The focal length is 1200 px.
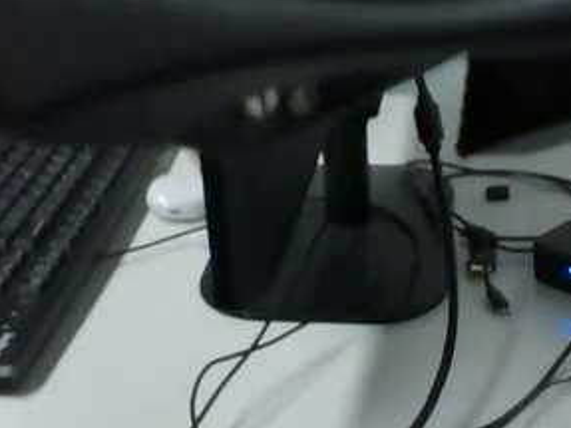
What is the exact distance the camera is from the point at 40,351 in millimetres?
736

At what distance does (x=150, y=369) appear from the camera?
2.324 ft

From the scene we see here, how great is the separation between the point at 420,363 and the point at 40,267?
0.284m

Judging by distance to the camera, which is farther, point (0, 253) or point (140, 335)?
point (0, 253)

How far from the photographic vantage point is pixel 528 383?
64.8 cm

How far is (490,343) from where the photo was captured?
68.7 cm

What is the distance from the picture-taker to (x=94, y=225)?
87.5 centimetres

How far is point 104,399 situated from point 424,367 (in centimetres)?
18.3

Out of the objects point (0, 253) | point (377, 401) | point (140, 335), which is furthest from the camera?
point (0, 253)

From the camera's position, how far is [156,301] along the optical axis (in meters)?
0.782

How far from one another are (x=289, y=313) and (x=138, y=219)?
0.661ft

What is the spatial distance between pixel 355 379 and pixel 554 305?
0.137 meters

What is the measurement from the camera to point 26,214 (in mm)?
903

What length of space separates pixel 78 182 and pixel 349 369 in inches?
13.84

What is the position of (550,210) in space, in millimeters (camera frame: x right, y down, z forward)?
(186, -3, 838)

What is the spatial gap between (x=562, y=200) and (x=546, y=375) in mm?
231

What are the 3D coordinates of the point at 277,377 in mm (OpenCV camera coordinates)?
(-5, 93, 682)

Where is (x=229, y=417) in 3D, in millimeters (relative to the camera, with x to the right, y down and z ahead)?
(-30, 111, 651)

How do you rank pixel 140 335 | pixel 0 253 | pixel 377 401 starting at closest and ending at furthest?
pixel 377 401
pixel 140 335
pixel 0 253

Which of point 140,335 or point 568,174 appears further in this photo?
point 568,174

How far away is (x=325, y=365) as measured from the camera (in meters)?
0.687

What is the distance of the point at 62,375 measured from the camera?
715 millimetres
